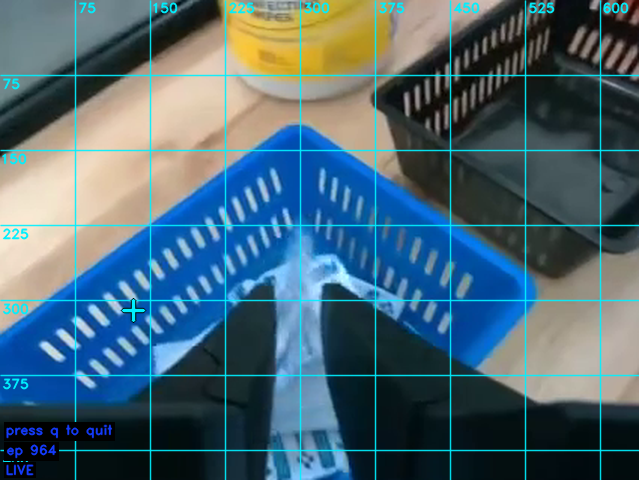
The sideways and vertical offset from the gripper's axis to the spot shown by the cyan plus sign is 6.1 cm to the left and 4.6 cm down.
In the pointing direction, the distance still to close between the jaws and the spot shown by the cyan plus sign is 7.9 cm.
